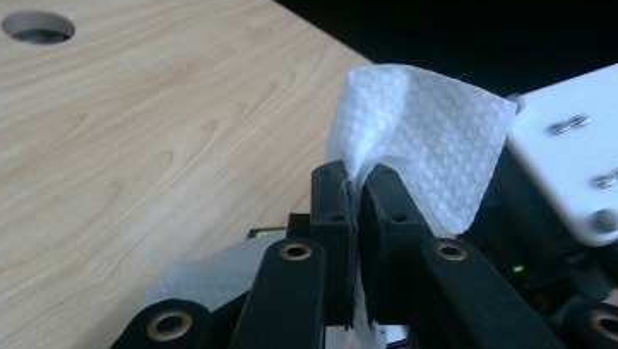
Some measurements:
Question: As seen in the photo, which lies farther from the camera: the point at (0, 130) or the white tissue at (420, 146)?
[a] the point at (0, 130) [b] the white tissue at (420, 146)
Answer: [a] the point at (0, 130)

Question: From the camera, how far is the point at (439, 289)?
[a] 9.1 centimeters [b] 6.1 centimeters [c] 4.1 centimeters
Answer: [b] 6.1 centimeters

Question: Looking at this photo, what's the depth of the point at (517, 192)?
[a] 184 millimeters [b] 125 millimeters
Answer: [b] 125 millimeters

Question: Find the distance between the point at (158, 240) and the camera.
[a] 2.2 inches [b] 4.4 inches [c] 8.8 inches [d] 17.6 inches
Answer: [c] 8.8 inches

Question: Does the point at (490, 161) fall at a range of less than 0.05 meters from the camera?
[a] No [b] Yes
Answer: [a] No

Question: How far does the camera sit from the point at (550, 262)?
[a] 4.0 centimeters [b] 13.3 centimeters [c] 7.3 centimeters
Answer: [b] 13.3 centimeters

